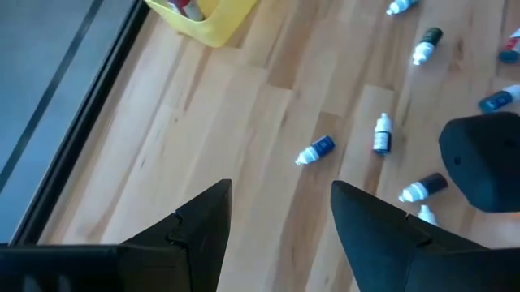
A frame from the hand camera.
[INFO] forward distance from the gripper tips along the approach axis to the yellow tray at (x=226, y=12): 30.7cm.
[INFO] wrist-cam gripper alignment to the yellow tray at (x=226, y=12): 6.0cm left and 10.8cm up.
